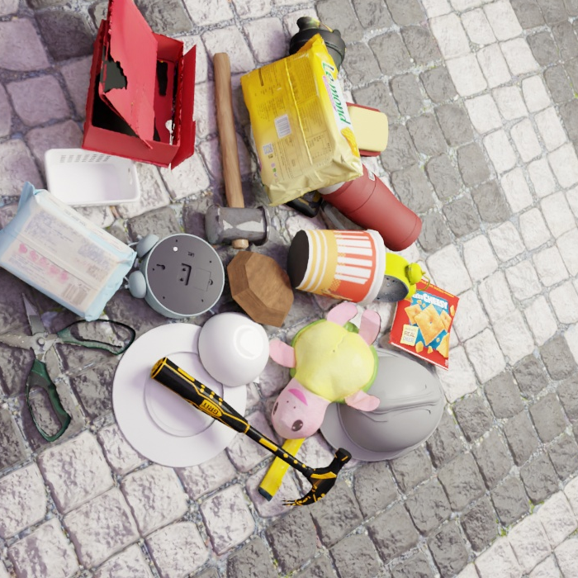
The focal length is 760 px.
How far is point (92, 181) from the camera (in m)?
1.051
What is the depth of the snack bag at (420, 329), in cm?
131.7
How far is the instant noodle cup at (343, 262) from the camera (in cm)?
120.9
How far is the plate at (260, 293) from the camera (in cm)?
116.1
